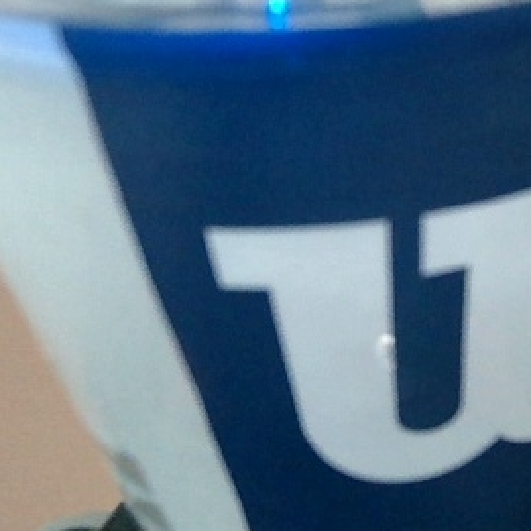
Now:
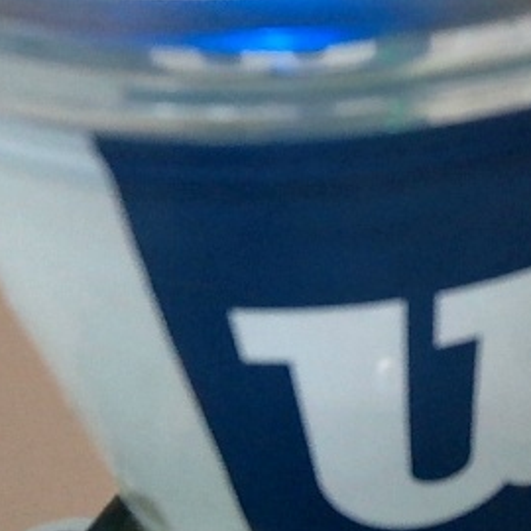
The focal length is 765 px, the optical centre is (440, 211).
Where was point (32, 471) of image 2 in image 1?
[101, 509]
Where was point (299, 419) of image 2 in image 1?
moved
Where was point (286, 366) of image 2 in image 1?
moved
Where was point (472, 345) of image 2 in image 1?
moved
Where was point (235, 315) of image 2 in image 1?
moved
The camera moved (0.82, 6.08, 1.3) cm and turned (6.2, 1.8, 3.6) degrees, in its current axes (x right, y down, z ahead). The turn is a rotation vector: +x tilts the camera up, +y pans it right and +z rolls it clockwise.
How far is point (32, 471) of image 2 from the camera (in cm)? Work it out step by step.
In image 1: (101, 509)
Lens distortion: small
Without the rotation = (101, 509) rotated by (-6.2, -1.8, -3.6) degrees = (77, 638)
Parallax in y = 638 - 471 = 167 px
Pixels from centre = 638 - 211 = 427 px
Depth = (focal length * move down - pixels from centre * move ahead) / parallax = (765 * 6.08 - 427 * 1.3) / 167 = (4651.2 - 555.1) / 167 = 4096.1 / 167 = 24.5 cm
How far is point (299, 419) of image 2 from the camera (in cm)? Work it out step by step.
In image 1: it moved, so can't triangulate
Depth by eye ≈ 7.8 cm
